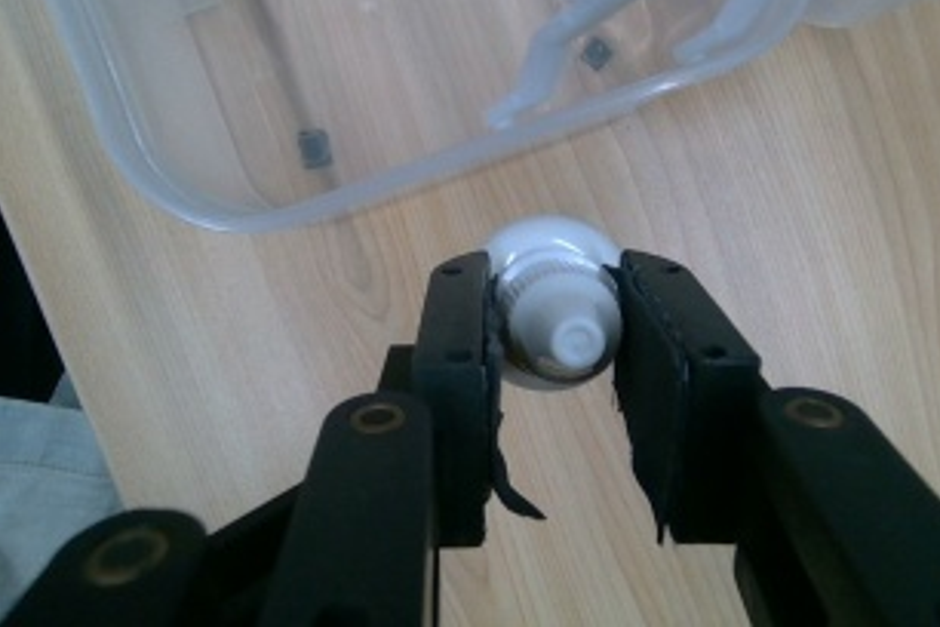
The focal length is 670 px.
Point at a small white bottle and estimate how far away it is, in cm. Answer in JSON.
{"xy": [551, 253], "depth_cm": 11.0}
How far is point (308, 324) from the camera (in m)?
0.263
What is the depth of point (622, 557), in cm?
28.0
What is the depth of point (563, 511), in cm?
27.7
